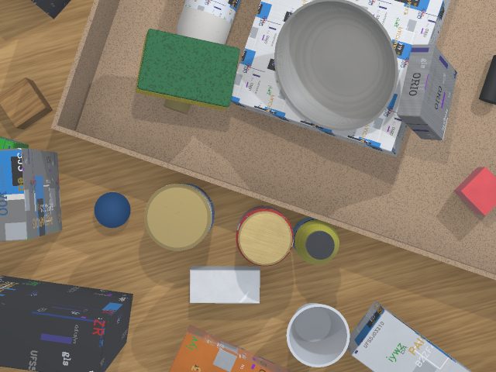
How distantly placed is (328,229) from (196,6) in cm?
29.7

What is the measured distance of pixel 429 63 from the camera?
1.051 metres

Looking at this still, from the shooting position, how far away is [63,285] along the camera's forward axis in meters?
1.165

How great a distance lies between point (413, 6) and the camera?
3.523 feet

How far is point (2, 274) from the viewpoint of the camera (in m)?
1.179

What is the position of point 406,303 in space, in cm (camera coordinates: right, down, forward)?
(19.1, 14.2, 118.0)

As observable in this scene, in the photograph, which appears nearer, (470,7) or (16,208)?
(16,208)

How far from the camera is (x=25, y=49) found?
1177mm

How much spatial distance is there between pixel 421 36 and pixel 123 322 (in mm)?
463

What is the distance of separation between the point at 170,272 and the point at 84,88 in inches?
9.50

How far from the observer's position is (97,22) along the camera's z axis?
1085 mm

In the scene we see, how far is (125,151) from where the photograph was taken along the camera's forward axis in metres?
1.058

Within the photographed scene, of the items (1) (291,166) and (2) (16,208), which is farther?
(1) (291,166)

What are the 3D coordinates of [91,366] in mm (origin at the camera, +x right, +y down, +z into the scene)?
(-154, 178, 959)

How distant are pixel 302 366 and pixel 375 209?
8.24 inches

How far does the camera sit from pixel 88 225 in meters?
1.179
